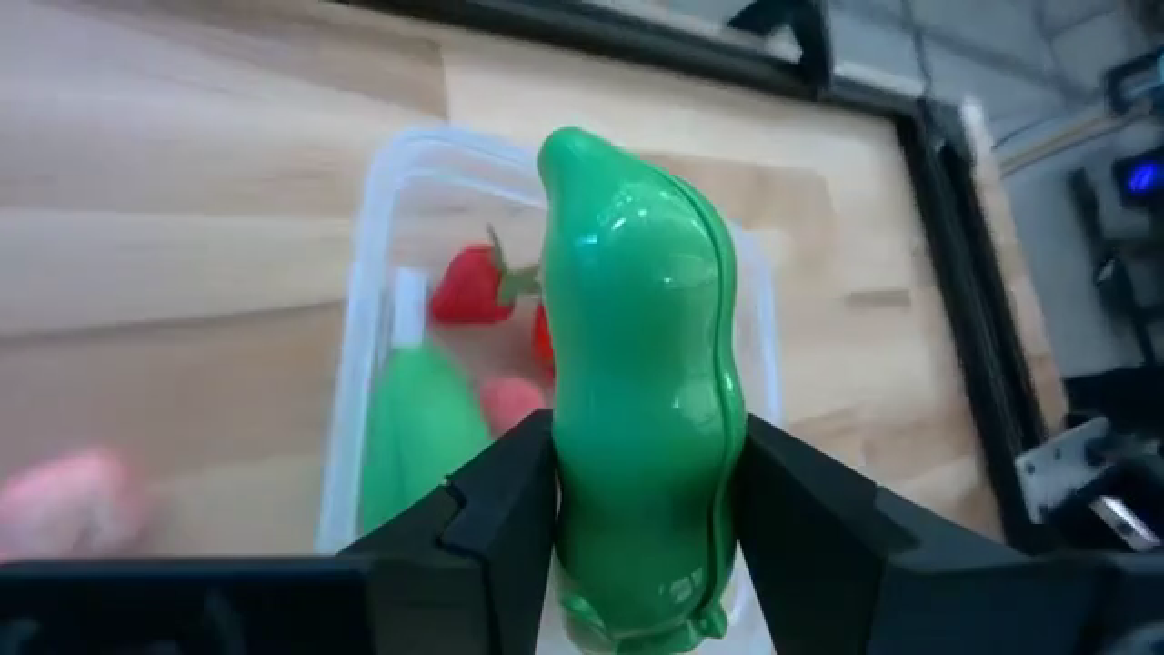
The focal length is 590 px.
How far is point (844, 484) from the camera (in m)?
0.075
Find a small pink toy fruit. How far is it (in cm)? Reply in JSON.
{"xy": [511, 397], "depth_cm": 24.3}
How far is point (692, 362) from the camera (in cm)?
8.6
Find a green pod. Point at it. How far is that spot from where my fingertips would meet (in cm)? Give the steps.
Where the fingertips would meet: at (642, 440), depth ≈ 11.0 cm
Green pod: at (637, 255), depth ≈ 8.2 cm
Forward = object depth - fingertip depth = 8.2 - 11.0 = -2.8 cm
Right of the fingertips ≈ -0.3 cm
Down from the fingertips ≈ -3.0 cm
Total distance = sqrt(forward^2 + right^2 + down^2) = sqrt((-2.8)^2 + (-0.3)^2 + (-3.0)^2) = 4.1 cm
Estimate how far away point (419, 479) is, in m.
0.195
